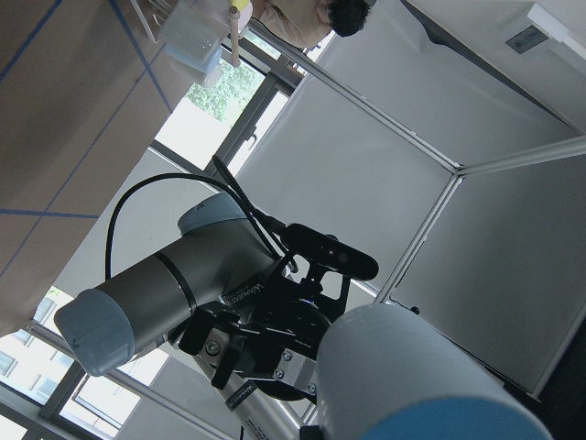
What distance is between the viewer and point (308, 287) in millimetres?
369

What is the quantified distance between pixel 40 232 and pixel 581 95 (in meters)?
3.000

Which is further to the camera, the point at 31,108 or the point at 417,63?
the point at 417,63

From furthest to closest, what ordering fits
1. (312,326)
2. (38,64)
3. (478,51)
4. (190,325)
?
1. (478,51)
2. (38,64)
3. (312,326)
4. (190,325)

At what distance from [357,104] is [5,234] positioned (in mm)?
1077

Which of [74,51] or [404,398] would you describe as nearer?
[404,398]

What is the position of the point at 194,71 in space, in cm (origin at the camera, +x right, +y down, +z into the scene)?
(-18.8, -28.5, 80.8)

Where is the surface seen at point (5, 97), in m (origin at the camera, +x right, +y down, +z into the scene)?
(-0.394, -0.170, 0.578)

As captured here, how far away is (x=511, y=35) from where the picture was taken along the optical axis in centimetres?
252.3

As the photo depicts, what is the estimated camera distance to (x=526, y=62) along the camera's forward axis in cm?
265.2

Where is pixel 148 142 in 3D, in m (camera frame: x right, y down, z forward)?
(-0.448, -0.247, 1.318)

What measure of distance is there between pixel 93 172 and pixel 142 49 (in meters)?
0.339

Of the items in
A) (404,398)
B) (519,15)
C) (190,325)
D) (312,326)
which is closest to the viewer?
(404,398)

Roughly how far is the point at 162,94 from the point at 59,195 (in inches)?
15.74

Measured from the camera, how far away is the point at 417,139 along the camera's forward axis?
4.732 ft

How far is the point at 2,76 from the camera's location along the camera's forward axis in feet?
1.799

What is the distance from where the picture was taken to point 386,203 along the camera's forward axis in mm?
2774

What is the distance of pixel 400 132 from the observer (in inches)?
56.81

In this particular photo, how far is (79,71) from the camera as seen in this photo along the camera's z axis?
0.709 metres

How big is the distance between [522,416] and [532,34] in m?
2.856

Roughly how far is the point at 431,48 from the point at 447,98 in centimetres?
34.9

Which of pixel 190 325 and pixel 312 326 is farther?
pixel 312 326

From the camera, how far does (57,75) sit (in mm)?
660
